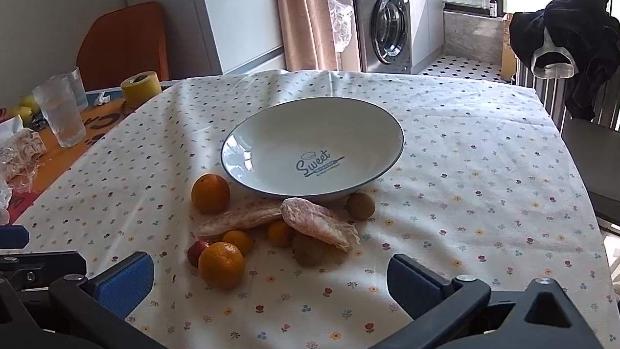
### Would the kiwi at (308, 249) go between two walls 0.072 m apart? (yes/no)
yes

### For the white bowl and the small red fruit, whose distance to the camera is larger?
white bowl

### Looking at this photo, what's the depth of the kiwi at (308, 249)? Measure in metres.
0.307

